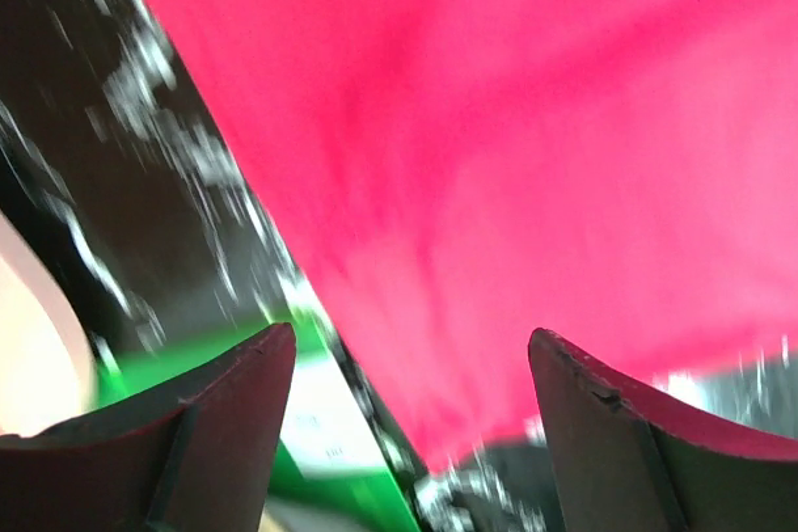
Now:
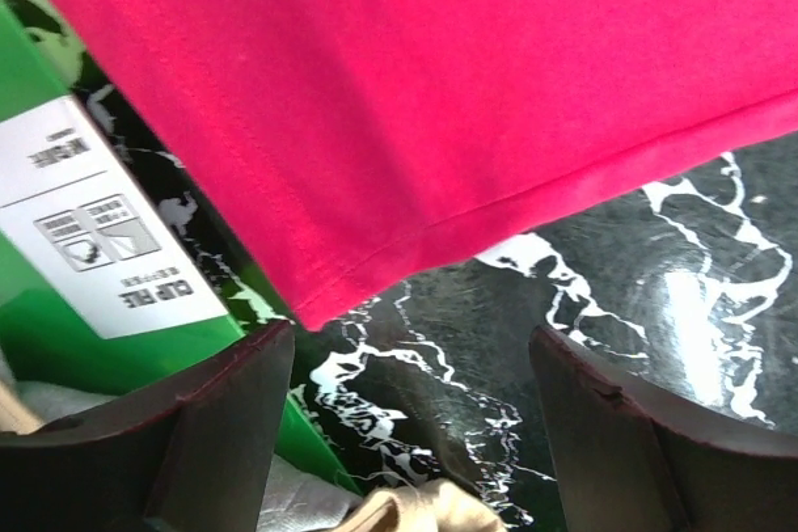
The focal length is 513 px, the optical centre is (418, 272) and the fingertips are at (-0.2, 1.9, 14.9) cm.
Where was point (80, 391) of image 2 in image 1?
[297, 507]
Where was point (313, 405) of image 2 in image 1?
[415, 515]
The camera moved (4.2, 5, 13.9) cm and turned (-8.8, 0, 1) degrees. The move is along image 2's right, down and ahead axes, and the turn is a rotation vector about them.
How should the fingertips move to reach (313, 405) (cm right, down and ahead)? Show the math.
In image 1: (415, 515)
Lens distortion: small
With the camera's turn undone = (415, 515) rotated by (8.8, 0, -1) degrees = (419, 424)
Disparity in x = 419 - 313 = 106 px
Pixels from centre = 419 - 418 = 1 px
Depth = (focal length · move right - pixels from centre · move ahead) / disparity = (513 · 4.2 - 1 · 13.9) / 106 = (2154.6 - 13.9) / 106 = 2140.7 / 106 = 20.2 cm
Right of the camera = (x - centre x) · depth / focal length = (313 - 418) · 20.2 / 513 = -4.1 cm
Down from the camera = (y - centre y) · depth / focal length = (405 - 272) · 20.2 / 513 = 5.2 cm
From the fingertips = (right, down, depth) - fingertips = (-4.1, 5.2, 20.2) - (-0.2, 1.9, 14.9) = (-3.9, 3.3, 5.3) cm
Is that point where the fingertips would close? no
